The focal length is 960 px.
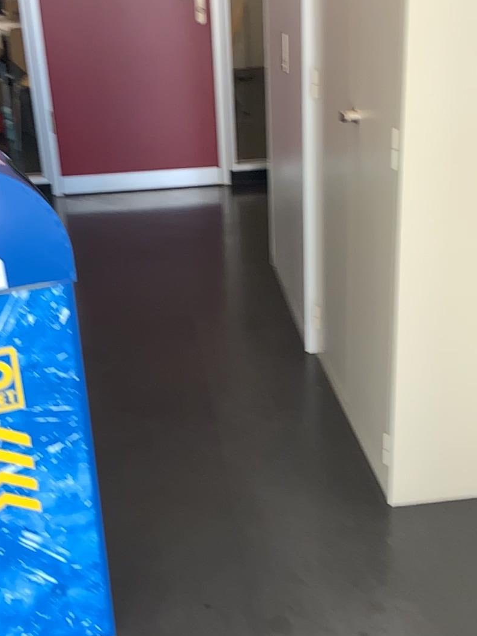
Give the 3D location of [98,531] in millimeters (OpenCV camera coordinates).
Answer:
(-335, 511, 2276)

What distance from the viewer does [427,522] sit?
249cm

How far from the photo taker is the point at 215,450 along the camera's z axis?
9.39 feet

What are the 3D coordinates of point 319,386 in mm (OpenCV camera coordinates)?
(274, 234, 3225)

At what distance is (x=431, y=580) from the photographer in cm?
226

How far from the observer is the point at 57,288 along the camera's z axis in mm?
1786

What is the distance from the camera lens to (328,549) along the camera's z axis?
94.6 inches

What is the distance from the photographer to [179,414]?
307 centimetres

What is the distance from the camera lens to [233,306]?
3.93 m

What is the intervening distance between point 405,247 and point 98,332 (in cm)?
174

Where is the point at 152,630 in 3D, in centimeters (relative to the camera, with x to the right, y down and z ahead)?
(-20, 71, 215)

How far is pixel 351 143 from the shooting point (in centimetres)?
267

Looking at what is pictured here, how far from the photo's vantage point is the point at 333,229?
3018 mm

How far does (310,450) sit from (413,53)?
4.03ft
